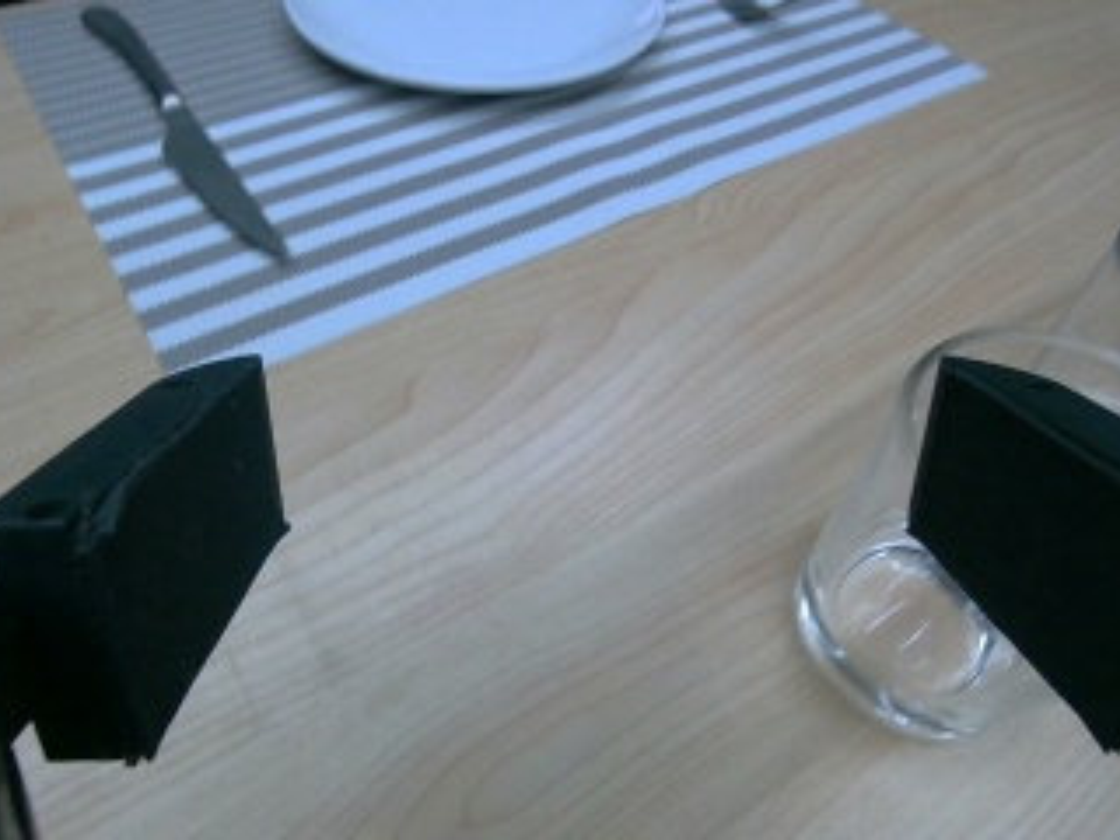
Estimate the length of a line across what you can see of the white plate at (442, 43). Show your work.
Real span ≈ 16.1 cm
Edge pixels: (316, 47), (645, 47)
Span in pixels = 645 − 316 = 329 px
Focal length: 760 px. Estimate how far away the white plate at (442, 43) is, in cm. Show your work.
Depth = focal length × real span / span in pixels = 760 × 16.1 / 329 = 37.2 cm
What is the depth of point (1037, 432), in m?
0.079
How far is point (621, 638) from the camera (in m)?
0.211
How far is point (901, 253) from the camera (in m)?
0.321
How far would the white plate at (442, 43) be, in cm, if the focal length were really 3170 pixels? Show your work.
Depth = focal length × real span / span in pixels = 3170 × 16.1 / 329 = 155.1 cm
